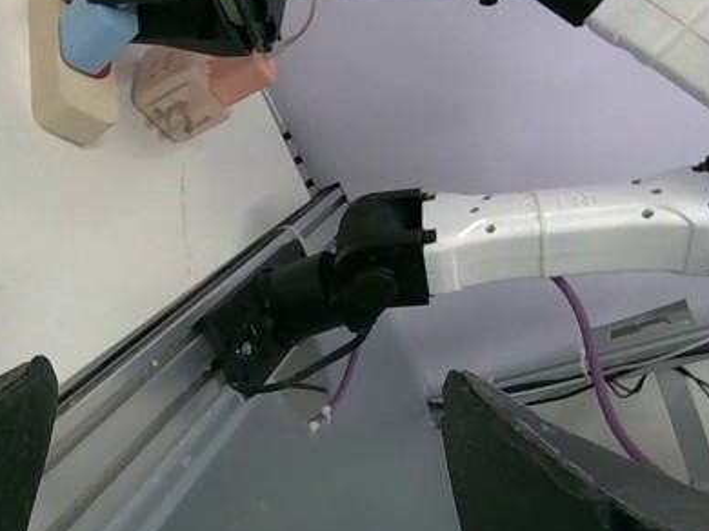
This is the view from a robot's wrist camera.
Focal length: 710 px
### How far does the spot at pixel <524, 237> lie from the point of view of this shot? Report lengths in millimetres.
It's 487 mm away.

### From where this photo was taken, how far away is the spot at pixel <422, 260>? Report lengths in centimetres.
Its depth is about 50.0 cm.

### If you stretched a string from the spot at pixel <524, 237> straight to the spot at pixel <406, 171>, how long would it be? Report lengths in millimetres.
approx 359 mm

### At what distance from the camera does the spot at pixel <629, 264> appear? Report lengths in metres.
Close to 0.482 m.

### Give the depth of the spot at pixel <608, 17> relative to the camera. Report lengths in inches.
15.8 in from the camera.

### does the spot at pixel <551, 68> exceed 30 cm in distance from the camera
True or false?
True

